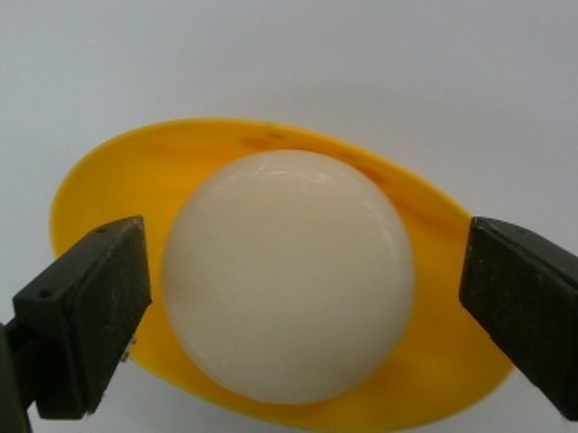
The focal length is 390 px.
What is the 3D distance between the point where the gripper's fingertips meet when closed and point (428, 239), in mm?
36

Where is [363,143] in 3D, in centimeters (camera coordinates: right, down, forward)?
(2.8, -2.8, 14.9)

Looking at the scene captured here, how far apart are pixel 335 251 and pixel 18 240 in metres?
0.145

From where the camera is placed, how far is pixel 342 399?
0.341 ft

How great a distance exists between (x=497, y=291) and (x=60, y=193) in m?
0.108

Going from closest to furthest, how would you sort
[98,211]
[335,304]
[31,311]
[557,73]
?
[31,311]
[335,304]
[98,211]
[557,73]

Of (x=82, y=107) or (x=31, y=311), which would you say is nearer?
(x=31, y=311)

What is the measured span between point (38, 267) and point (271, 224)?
0.412 feet

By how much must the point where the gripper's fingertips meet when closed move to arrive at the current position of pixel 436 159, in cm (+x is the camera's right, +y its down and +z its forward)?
(5.0, -3.0, 3.5)

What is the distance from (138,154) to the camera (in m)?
0.107

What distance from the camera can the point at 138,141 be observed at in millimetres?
102

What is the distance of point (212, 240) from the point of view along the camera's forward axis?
0.093 meters

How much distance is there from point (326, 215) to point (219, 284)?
0.030 meters

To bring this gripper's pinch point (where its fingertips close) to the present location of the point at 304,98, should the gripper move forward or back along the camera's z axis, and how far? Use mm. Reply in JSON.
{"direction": "forward", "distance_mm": 39}

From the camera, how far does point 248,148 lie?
0.360 ft

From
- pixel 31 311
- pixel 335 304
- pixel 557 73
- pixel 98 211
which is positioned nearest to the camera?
pixel 31 311

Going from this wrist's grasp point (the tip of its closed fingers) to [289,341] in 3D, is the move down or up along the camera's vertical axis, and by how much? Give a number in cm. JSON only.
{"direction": "down", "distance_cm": 2.1}

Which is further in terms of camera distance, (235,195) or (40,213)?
(40,213)

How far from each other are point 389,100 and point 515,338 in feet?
0.321

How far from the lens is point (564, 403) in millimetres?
68

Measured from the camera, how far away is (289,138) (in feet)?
0.327

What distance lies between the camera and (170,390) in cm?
15.7

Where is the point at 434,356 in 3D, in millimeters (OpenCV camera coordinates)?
(40, 38, 109)

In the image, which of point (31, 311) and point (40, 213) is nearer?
point (31, 311)

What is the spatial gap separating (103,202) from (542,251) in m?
0.109

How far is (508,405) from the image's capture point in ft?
0.482

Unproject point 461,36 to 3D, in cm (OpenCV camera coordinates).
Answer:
(6.3, -6.6, 14.6)
